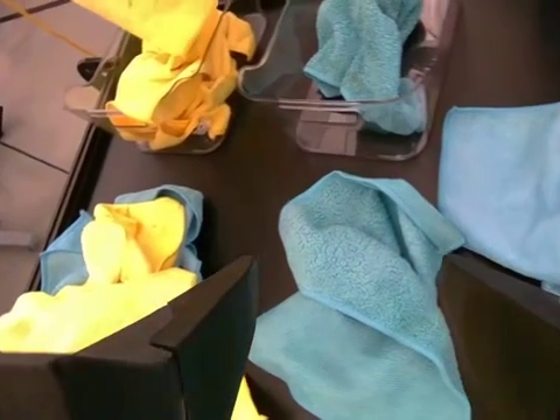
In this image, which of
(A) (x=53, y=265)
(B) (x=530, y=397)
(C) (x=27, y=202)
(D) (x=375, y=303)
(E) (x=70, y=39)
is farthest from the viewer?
(E) (x=70, y=39)

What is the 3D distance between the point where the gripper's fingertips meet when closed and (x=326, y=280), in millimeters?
195

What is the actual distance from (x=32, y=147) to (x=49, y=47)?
0.95m

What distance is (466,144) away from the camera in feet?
1.10

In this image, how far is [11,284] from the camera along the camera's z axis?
6.473 feet

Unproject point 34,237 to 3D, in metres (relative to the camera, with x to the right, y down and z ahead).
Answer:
(-1.254, 0.142, 2.048)

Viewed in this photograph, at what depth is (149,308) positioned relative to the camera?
32.4 cm

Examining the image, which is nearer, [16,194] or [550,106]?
[550,106]

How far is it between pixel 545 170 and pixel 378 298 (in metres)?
0.17

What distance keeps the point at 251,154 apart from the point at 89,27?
9.612ft

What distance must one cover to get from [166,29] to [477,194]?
353 mm

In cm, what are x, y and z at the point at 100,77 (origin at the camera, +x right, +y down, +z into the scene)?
(-26.7, -19.9, 59.4)

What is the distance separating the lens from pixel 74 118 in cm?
236.2

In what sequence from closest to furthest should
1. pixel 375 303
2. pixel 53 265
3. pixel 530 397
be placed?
pixel 530 397, pixel 375 303, pixel 53 265

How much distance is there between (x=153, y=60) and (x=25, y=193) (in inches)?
88.13

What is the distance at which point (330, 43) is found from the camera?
0.39m

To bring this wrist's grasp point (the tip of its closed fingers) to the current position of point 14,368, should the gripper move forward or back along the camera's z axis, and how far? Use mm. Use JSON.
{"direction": "back", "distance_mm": 71}

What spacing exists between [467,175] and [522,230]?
0.07 metres

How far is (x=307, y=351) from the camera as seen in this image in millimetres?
298

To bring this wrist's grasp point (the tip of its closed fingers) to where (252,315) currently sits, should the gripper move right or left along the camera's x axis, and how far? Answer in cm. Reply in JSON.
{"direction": "left", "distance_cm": 2.7}

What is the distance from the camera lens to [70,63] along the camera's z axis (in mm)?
2674

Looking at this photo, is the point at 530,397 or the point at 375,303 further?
the point at 375,303

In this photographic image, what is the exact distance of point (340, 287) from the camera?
0.29 metres

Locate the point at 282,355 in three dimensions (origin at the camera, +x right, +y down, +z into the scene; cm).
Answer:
(0.3, 11.8, 30.6)

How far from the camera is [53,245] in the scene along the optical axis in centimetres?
44.5

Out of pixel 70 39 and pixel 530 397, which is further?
pixel 70 39

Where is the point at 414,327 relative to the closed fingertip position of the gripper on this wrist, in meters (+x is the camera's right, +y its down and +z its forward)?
(0.077, 0.064, 0.155)
